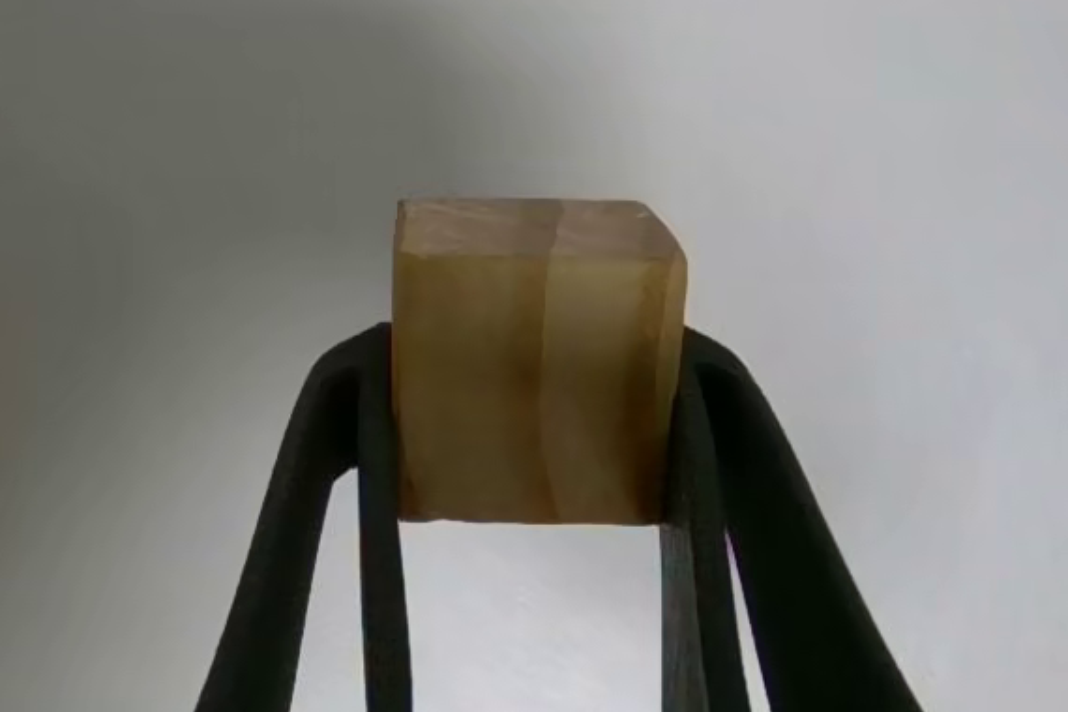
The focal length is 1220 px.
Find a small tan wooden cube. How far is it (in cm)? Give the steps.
Position in the image: (518, 426)
Edge pixels: (391, 358), (678, 364)
Span in the image = √((678 − 391)² + (364 − 358)²) = 287 px
True span ≈ 2.9 cm
Depth = focal length × true span ÷ span in the image = 1220 × 2.9 ÷ 287 = 12.3 cm
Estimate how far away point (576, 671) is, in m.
0.22
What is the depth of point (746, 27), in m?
0.21
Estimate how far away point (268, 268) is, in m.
0.20
